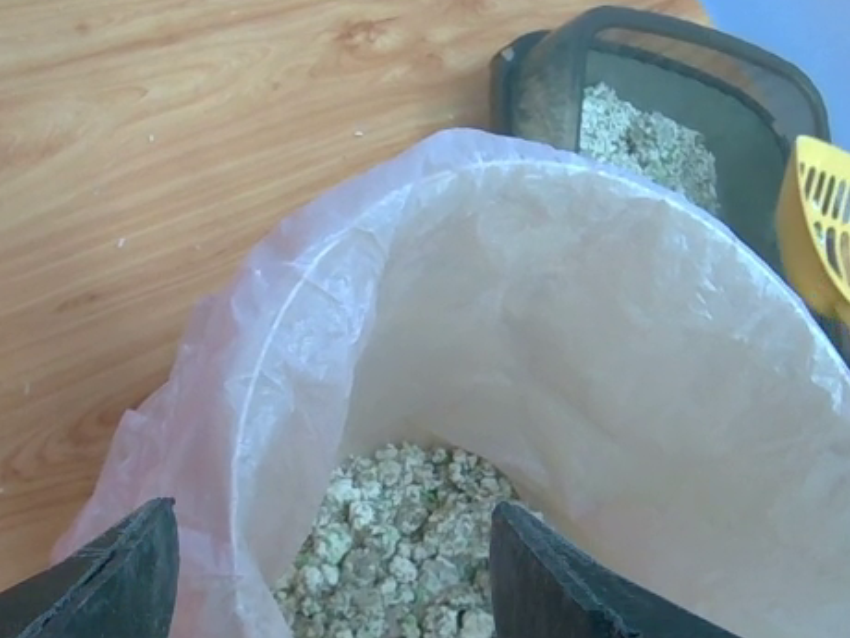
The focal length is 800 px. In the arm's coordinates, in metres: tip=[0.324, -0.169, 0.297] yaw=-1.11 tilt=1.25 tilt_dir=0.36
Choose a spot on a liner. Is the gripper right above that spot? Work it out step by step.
Liner: pixel (651, 398)
Where the gripper would land: (269, 559)
Offset right in the picture ~ 0.172 m
Offset up in the picture ~ 0.088 m
Picture right, in the arm's axes = (cos(yaw), sin(yaw)) = (cos(-1.11), sin(-1.11)) = (0.445, -0.896)
Picture up, in the arm's axes = (-sin(yaw), cos(yaw)) = (0.896, 0.445)
Move = offset right * picture right + offset up * picture up = 0.172 * (0.445, -0.896) + 0.088 * (0.896, 0.445) = (0.155, -0.115) m
Goal = tip + move = (0.324, -0.169) + (0.155, -0.115) = (0.479, -0.284) m
Length of the move = sqrt(0.155**2 + (-0.115)**2) = 0.193 m
Lined up (within 0.02 m)? 0.193 >= 0.02, so no
